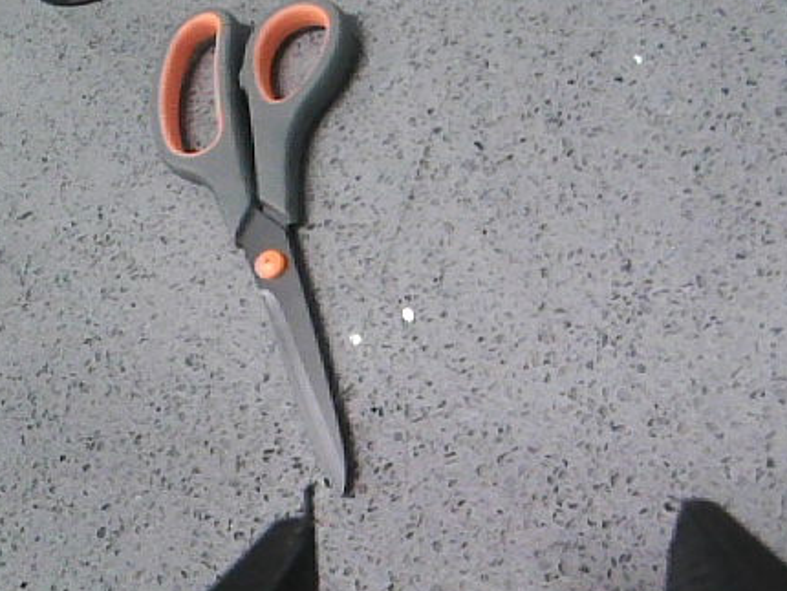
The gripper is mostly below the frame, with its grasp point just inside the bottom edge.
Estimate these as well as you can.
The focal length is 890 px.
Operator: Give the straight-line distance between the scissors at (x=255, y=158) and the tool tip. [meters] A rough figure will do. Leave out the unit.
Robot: 0.23
